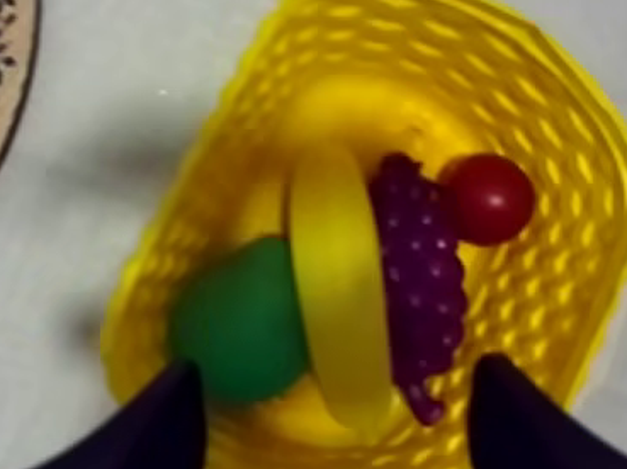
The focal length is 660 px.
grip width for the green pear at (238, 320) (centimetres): 5.6
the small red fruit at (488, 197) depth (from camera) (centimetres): 31.0
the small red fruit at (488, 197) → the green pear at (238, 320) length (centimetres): 13.0
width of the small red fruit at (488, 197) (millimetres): 42
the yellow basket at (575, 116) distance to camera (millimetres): 279
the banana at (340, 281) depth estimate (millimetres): 260
